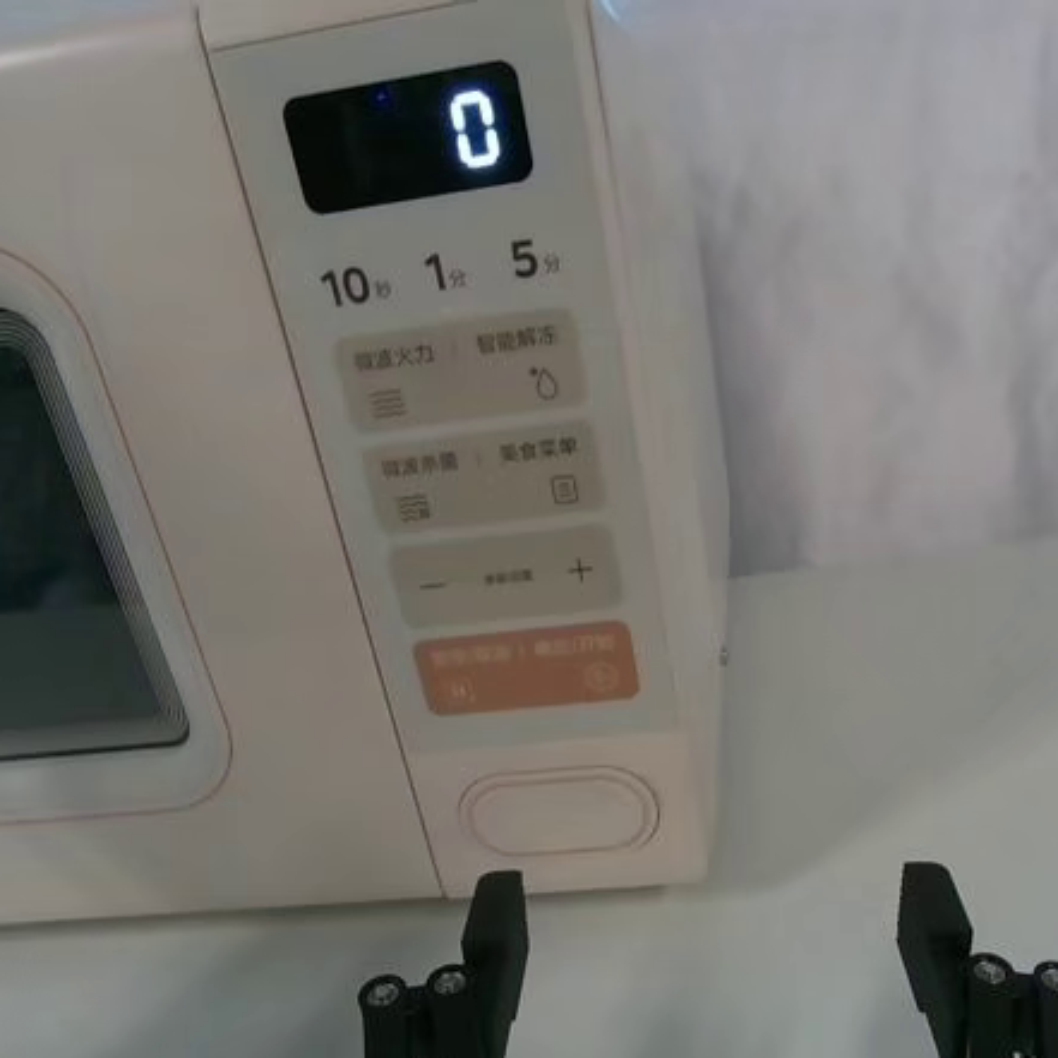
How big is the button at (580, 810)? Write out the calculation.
Real span ~ 5.4 cm
Endpoints: (466, 820), (655, 804)
Span in the image = sqrt((655 - 466)**2 + (820 - 804)**2) = 190 px
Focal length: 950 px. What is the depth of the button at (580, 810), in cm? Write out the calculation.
Distance = focal length * real span / span in the image = 950 * 5.4 / 190 = 27.0 cm
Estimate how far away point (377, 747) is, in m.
0.262
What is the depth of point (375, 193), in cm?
20.7
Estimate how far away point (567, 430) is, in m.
0.224
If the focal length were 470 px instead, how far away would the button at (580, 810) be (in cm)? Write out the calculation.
Distance = focal length * real span / span in the image = 470 * 5.4 / 190 = 13.4 cm
